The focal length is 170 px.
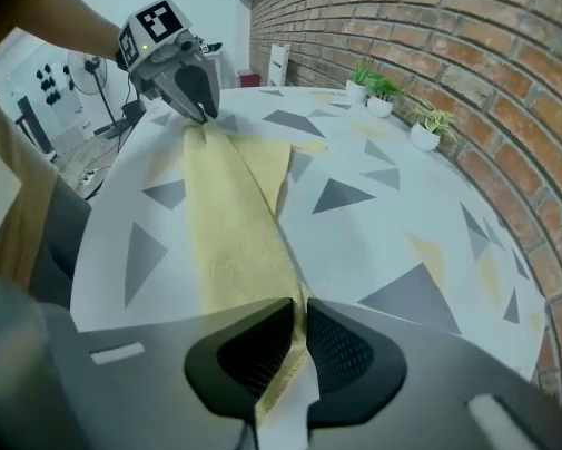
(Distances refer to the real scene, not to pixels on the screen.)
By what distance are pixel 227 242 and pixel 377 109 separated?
42.9 centimetres

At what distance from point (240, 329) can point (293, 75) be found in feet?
3.778

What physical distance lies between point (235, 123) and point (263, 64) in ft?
5.515

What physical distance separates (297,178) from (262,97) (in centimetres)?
29.4

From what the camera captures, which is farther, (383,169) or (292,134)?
(292,134)

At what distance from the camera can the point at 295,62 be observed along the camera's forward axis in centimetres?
70.1

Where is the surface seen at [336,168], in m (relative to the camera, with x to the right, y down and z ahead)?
(0.068, -0.070, 0.192)

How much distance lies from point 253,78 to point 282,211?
6.636 ft

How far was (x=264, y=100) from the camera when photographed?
316mm

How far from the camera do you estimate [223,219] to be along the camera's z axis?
0.454ft

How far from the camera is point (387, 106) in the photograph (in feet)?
0.941

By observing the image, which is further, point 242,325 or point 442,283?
point 442,283

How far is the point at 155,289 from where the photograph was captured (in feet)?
0.354

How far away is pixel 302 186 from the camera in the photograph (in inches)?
6.75

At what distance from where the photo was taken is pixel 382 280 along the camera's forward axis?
118 mm

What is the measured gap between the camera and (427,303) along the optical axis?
0.344 ft

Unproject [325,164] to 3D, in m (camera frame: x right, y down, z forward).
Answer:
(0.055, -0.076, 0.195)

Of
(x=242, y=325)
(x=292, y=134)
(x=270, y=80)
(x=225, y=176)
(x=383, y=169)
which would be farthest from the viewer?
(x=270, y=80)

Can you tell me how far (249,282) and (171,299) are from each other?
0.059 meters

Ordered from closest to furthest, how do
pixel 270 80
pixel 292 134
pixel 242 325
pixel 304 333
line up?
pixel 242 325, pixel 304 333, pixel 292 134, pixel 270 80

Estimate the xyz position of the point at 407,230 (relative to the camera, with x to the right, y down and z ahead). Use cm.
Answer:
(13.2, 0.7, 14.6)

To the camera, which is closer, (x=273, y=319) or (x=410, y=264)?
(x=273, y=319)

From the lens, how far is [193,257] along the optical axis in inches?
4.88
